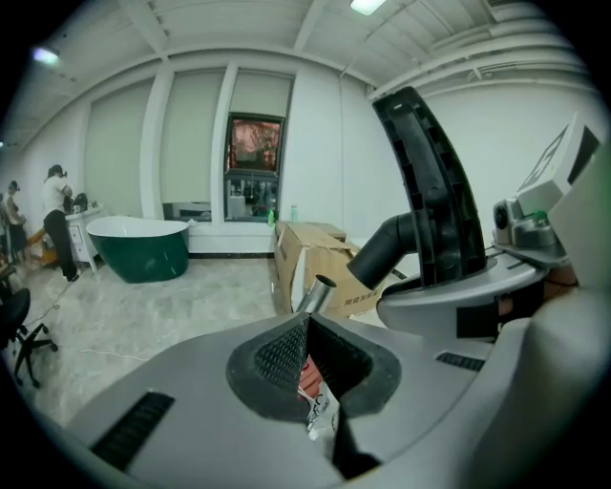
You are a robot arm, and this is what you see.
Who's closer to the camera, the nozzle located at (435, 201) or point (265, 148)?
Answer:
The nozzle located at (435, 201)
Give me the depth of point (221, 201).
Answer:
1.63 m
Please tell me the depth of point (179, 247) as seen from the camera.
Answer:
1.20 m
